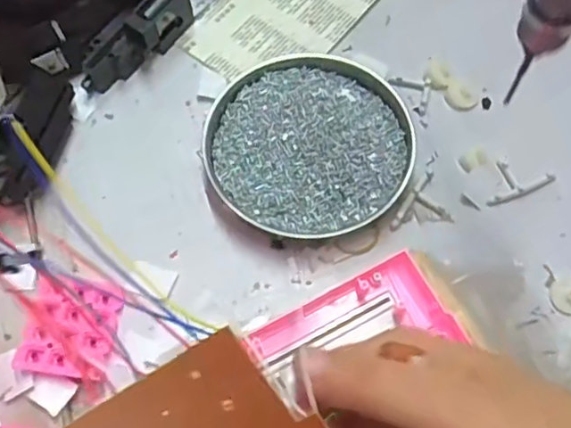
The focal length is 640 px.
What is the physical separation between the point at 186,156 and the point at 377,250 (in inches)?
5.77

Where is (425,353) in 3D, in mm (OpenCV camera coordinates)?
(53, 53, 238)

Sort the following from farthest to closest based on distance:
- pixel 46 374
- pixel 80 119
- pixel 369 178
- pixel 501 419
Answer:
pixel 80 119
pixel 369 178
pixel 46 374
pixel 501 419

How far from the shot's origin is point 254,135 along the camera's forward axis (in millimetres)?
432

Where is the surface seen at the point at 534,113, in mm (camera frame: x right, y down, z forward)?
(173, -70, 438)

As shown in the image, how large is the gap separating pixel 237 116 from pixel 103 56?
109 millimetres

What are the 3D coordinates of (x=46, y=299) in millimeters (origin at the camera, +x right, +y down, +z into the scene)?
(-143, 51, 385)

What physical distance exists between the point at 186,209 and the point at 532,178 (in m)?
0.233

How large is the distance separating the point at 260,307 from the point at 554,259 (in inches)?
7.50

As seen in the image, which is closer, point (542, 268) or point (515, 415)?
point (515, 415)

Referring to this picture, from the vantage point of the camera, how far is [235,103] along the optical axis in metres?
0.438

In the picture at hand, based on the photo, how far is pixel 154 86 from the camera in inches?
18.50

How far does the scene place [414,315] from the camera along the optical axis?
0.357 meters

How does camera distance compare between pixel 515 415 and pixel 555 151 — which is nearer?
pixel 515 415

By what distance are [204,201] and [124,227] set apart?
0.181 feet

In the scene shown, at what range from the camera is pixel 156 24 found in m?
0.455

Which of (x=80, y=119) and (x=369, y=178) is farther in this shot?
(x=80, y=119)

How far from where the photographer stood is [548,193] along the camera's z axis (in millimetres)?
424

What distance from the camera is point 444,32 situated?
1.549 feet

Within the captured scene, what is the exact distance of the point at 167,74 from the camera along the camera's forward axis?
0.472 meters

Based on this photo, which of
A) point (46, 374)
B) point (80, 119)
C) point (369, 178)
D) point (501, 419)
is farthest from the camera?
point (80, 119)

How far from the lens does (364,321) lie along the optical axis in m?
0.361

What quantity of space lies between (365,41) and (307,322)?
22.7cm
